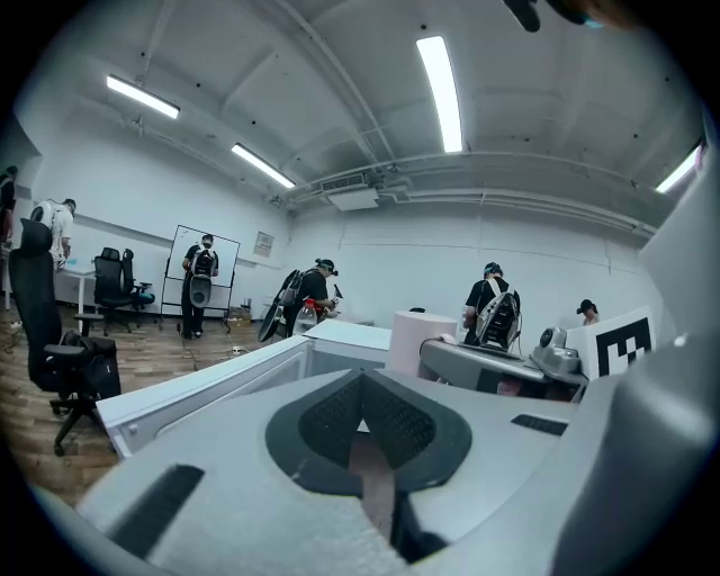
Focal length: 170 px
Query: whats closer to the camera the spot at <293, 239> or the cup seen at <422, 339>
Result: The cup seen at <422, 339> is closer to the camera.
Query: Tell me how far into the scene the spot at <365, 176> sits, measured from the camera. Measure in m.
Result: Somewhere near 2.4 m.
Query: Which is farther from the spot the photo was taken from, the spot at <297, 324> or the spot at <318, 154>?
Result: The spot at <318, 154>.
